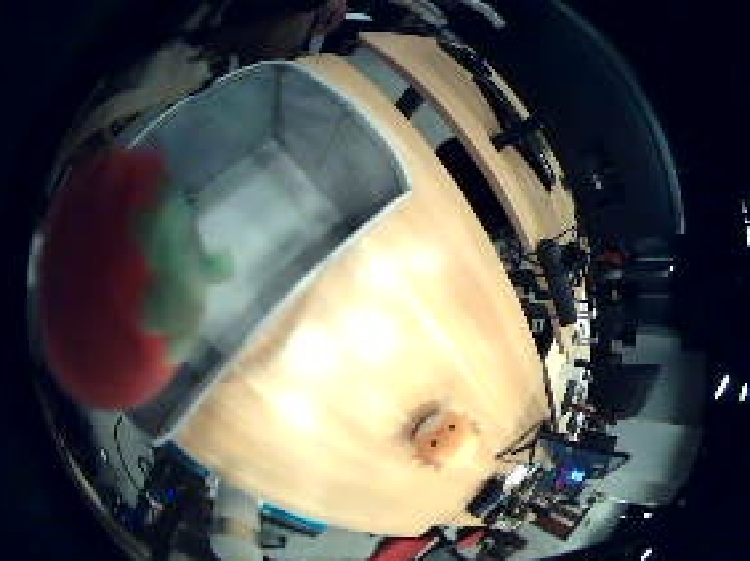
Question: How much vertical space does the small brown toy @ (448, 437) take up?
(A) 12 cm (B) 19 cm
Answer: (A)

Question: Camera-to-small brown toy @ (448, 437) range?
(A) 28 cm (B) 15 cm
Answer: (A)

